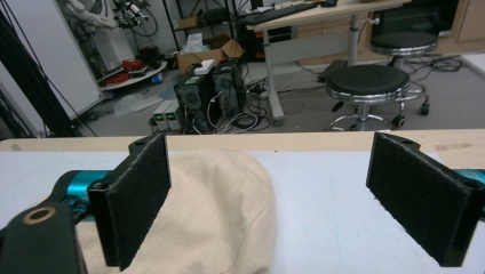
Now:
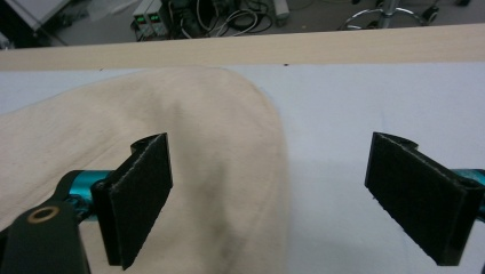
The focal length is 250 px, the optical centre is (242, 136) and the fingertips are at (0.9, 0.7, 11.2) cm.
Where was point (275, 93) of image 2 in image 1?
[269, 166]
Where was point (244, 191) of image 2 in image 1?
[252, 204]
